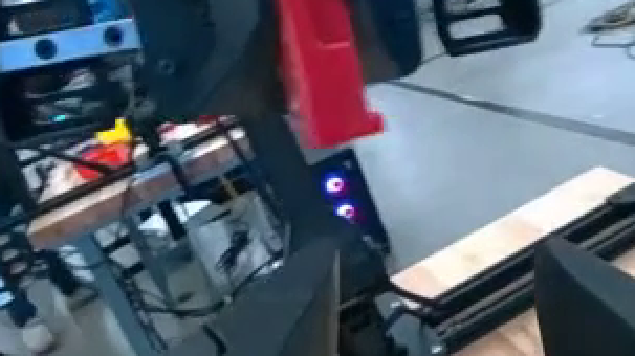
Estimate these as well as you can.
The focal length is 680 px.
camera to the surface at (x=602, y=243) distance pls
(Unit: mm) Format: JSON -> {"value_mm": 694}
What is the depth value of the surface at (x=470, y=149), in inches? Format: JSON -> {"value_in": 137.7}
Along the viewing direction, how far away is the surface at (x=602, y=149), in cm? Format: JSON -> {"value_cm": 289.5}
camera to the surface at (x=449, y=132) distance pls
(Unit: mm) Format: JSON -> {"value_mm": 3877}
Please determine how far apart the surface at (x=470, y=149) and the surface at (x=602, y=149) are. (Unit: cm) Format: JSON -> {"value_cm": 75.5}
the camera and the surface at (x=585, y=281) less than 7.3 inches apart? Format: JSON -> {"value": true}
